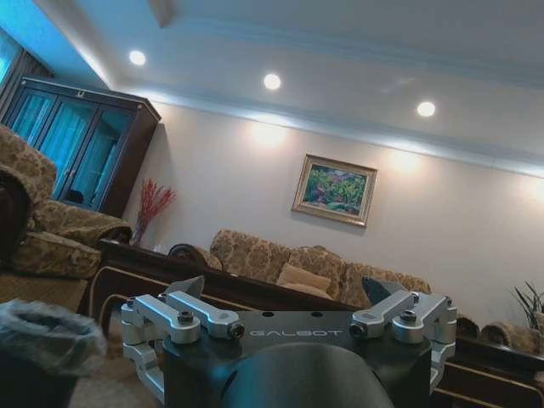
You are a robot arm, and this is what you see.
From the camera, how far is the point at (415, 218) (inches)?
About 135.1 in from the camera.
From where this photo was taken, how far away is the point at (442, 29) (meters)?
I'd estimate 2.501 m.
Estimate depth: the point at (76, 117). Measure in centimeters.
Depth: 368.2 cm.
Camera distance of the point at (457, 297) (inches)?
Around 121.2 in.
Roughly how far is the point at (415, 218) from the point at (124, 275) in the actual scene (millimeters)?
That's roughly 2979 mm.
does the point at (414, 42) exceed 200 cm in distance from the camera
Yes.
